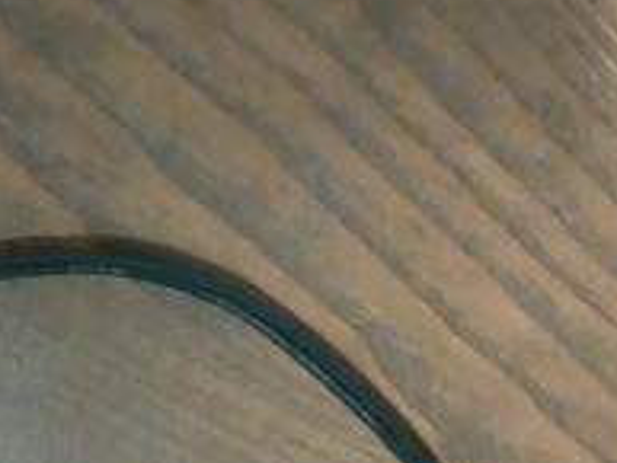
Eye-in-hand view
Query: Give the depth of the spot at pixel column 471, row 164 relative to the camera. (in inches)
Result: 9
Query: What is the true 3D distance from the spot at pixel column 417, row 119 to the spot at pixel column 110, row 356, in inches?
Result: 3
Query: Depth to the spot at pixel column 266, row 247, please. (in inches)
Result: 8
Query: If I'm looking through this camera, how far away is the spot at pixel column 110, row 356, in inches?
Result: 8
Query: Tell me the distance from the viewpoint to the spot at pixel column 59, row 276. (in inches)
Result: 8
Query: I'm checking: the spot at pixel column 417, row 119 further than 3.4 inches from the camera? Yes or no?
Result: yes
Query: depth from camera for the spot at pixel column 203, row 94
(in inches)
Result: 8
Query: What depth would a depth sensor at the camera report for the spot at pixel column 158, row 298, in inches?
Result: 8
